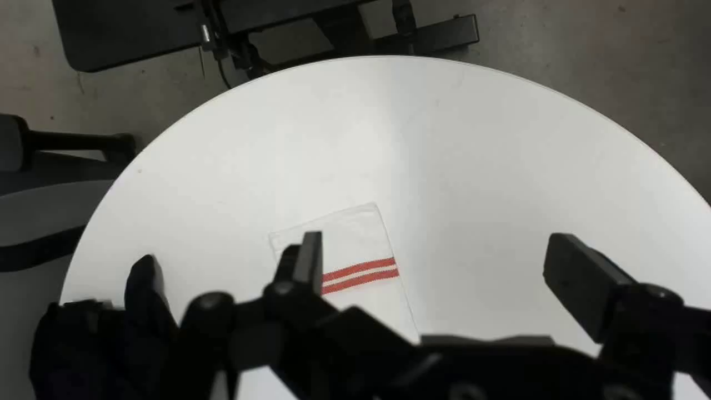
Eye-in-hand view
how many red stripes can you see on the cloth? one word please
two
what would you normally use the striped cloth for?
wiping or drying things
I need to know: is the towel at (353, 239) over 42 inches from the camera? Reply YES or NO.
NO.
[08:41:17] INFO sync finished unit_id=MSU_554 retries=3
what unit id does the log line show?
the unit id is MSU_554.
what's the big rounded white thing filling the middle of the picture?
it's a round white table.
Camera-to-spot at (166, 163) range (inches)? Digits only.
20.0
